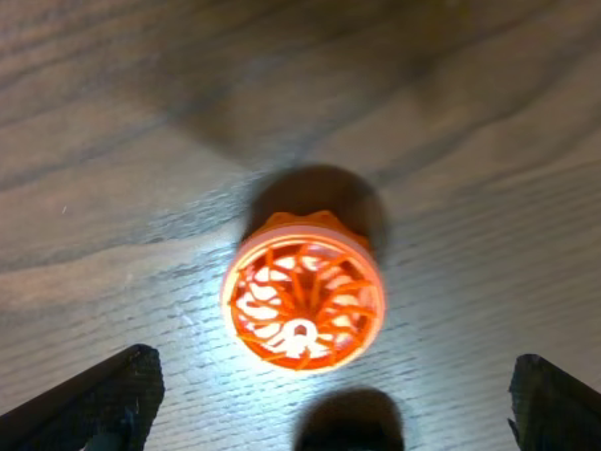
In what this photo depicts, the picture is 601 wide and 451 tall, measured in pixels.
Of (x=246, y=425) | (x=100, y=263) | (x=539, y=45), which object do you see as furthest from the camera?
(x=246, y=425)

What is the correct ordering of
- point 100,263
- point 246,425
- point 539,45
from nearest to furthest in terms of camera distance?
point 539,45 < point 100,263 < point 246,425

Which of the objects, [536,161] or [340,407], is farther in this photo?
[340,407]

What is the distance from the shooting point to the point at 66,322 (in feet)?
0.54

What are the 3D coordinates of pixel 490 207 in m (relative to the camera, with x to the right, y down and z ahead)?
(0.065, -0.006, 0.142)

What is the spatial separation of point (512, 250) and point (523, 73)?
6.0 centimetres

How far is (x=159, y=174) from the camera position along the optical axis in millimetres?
143

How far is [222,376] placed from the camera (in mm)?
171

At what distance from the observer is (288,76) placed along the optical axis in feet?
0.43

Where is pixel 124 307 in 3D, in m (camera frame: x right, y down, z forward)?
(-0.064, 0.030, 0.162)

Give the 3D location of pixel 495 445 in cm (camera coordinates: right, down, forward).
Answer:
(8.5, 9.6, 18.0)

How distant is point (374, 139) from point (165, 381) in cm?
12.3

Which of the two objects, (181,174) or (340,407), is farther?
(340,407)

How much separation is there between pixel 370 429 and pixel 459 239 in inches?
3.57

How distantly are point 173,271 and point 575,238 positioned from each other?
0.14 meters

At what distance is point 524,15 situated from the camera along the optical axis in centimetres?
12.1

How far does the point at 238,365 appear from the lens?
0.17 meters

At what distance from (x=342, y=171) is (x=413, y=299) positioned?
5.5 cm

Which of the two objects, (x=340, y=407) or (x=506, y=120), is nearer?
(x=506, y=120)

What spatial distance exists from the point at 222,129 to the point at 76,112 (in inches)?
1.76

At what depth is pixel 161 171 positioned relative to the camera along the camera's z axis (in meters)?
0.14

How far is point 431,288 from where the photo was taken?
154mm

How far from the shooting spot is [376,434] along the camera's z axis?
179mm
